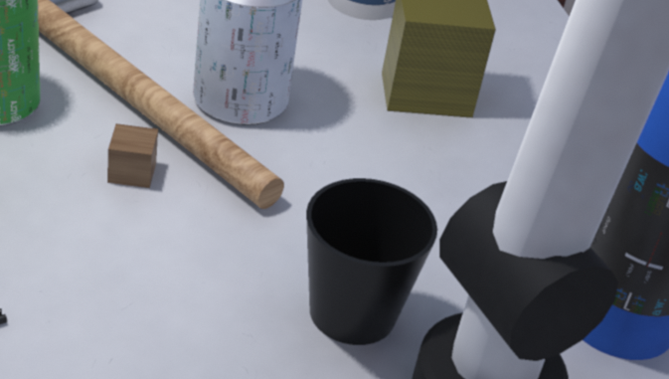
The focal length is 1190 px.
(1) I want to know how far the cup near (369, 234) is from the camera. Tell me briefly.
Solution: Estimated at 75.5 cm.
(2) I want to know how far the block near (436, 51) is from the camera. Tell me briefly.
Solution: Estimated at 90.3 cm.
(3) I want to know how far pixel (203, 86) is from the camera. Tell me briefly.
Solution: Estimated at 88.5 cm.
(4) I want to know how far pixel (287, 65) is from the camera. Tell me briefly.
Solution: Estimated at 87.9 cm.
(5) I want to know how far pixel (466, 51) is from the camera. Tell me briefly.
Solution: Estimated at 90.4 cm.
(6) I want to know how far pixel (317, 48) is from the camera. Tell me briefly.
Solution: Estimated at 99.3 cm.
